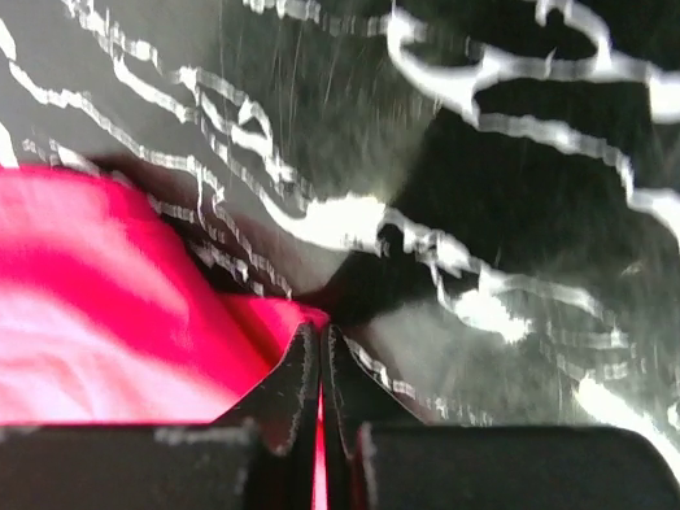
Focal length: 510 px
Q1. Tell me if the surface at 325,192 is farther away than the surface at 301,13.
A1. yep

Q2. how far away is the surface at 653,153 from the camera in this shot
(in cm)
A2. 8.4 centimeters

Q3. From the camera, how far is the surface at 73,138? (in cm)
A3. 15.2 centimeters

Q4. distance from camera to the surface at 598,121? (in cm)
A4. 8.5 centimeters

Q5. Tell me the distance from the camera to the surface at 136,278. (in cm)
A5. 15.5 centimeters

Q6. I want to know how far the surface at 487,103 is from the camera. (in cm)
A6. 9.1 centimeters

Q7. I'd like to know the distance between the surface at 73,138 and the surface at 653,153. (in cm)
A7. 15.0 centimeters

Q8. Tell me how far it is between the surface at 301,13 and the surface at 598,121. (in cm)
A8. 5.6 centimeters

